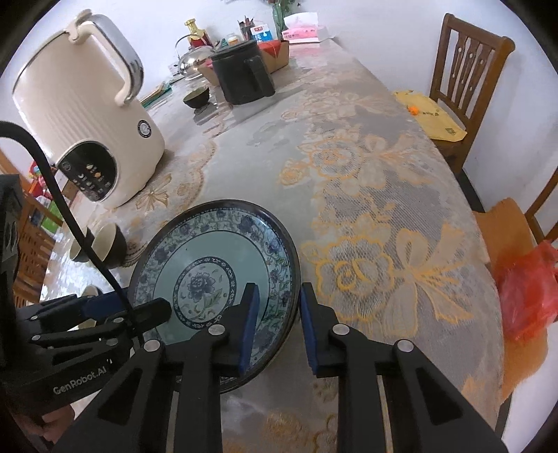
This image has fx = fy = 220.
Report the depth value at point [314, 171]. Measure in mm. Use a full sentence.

Seen from the camera, point [314, 171] lies at a depth of 191 millimeters.

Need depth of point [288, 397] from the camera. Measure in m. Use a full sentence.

The range from the camera to point [288, 397] is 0.107 meters.

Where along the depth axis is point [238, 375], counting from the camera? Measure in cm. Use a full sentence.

The camera is separated from point [238, 375] by 6.4 centimeters.

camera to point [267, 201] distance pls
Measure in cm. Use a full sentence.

Measured from the camera, point [267, 201] is 18.8 centimeters away.

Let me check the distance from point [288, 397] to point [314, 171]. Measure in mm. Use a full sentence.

The distance of point [288, 397] from point [314, 171] is about 184 millimeters.

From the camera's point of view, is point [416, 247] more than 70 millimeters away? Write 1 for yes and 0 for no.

1

